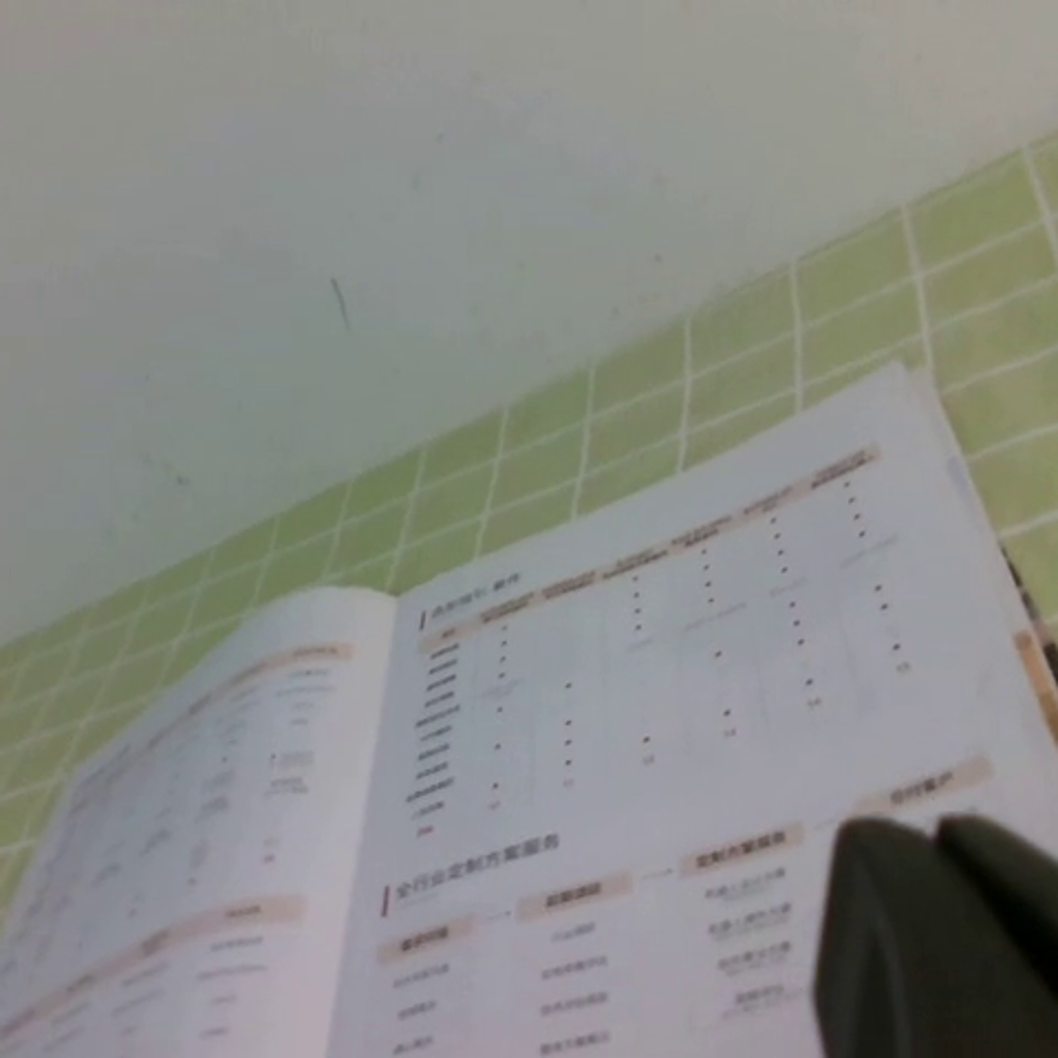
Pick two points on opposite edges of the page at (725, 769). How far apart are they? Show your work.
Actual size ~ 21.3 cm
Edge pixels: (348, 945), (1011, 637)
Apparent size = sqrt((1011 - 348)**2 + (945 - 637)**2) = 731 px
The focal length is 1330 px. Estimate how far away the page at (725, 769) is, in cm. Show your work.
Distance = focal length * actual size / apparent size = 1330 * 21.3 / 731 = 38.8 cm
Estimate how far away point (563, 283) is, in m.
0.609
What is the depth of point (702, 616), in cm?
44.4
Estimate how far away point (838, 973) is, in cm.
11.3
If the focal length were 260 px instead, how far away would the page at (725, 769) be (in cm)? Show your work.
Distance = focal length * actual size / apparent size = 260 * 21.3 / 731 = 7.6 cm
